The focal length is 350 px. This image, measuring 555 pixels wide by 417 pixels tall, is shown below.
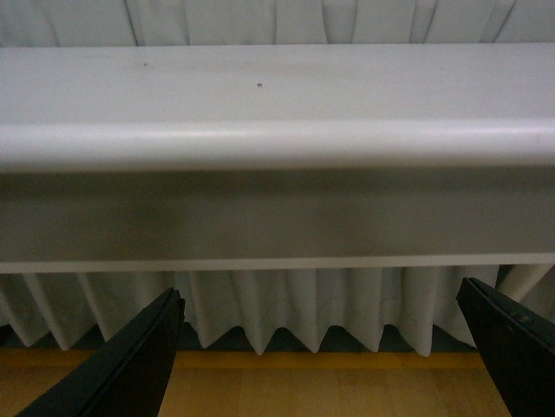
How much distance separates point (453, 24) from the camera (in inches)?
20.02

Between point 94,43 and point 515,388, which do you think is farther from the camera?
point 94,43

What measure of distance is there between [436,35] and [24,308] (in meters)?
1.04

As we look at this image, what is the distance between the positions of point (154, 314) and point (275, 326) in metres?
0.81

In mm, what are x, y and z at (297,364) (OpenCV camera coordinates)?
(48, 363, 825)

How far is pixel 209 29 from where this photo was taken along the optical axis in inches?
19.96

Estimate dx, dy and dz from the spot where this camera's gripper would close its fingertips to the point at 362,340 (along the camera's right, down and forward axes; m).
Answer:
(0.200, 0.291, 0.748)

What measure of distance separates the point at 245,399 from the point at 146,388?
78.5 centimetres

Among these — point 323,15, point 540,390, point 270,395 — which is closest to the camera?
point 540,390

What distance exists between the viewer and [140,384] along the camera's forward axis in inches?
3.08

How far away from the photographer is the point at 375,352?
2.745 ft

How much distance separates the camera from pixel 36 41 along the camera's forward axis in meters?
0.52

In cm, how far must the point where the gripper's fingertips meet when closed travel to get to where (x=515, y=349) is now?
5.2

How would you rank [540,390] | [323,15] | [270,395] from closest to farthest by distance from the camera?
[540,390] → [323,15] → [270,395]

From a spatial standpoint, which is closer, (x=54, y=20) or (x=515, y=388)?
(x=515, y=388)

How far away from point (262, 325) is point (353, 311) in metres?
0.23

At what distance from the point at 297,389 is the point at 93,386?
81.5 cm

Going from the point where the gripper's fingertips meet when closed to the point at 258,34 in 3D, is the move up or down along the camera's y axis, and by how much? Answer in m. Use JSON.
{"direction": "up", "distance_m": 0.292}

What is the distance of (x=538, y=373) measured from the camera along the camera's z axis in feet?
0.23

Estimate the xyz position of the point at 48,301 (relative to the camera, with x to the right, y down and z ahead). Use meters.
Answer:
(-0.534, 0.205, 0.796)

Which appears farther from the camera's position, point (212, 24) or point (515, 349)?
point (212, 24)

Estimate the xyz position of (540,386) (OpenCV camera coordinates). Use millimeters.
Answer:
(55, 36, 72)

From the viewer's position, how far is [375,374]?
0.81 m

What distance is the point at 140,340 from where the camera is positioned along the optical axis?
0.256ft

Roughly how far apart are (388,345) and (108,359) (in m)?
0.88

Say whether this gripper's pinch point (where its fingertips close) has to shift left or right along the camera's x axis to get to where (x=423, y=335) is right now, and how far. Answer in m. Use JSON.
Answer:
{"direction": "right", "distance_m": 0.339}

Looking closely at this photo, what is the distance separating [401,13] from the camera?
50.2cm
